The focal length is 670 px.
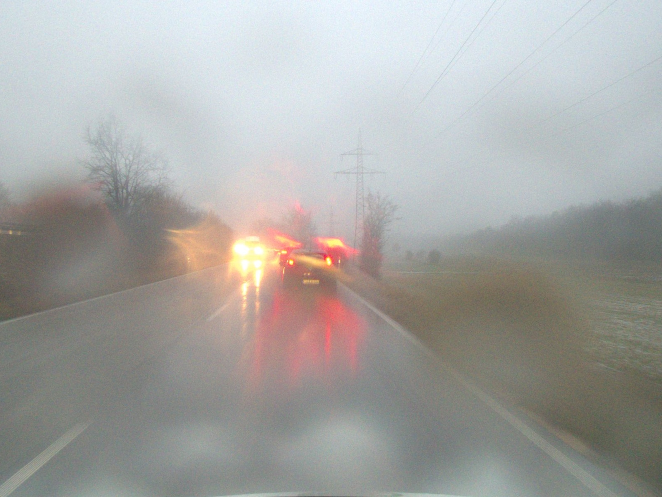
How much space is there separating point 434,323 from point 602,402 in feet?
23.1

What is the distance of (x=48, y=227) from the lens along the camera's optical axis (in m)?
77.1

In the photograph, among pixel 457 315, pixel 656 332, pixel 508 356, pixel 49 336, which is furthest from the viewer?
pixel 656 332

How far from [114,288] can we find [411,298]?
11316 millimetres

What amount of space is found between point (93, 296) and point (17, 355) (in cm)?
1090

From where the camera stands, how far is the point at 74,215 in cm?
7751

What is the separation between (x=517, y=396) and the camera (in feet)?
23.9

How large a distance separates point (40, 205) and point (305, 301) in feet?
217

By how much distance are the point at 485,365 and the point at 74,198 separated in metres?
75.9

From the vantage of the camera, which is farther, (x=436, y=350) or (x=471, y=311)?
(x=471, y=311)

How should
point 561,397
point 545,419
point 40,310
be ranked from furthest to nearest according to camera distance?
1. point 40,310
2. point 561,397
3. point 545,419

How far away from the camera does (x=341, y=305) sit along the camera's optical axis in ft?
64.2

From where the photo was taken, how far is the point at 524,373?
8.38 m

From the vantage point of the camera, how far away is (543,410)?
6.63 meters

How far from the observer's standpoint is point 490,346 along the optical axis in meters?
10.2

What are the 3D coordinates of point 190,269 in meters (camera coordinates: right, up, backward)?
(-8.73, -1.22, -41.38)

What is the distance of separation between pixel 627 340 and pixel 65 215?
63.2 metres

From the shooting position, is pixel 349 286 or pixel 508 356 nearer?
pixel 508 356

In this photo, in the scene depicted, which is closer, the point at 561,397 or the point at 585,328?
the point at 561,397

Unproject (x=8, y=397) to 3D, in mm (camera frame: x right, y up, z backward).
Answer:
(-3286, -1450, -6746)

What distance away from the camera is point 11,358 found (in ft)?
29.4

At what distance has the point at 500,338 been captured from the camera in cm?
1102

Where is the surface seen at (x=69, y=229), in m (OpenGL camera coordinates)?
(-30.52, 2.12, -77.27)
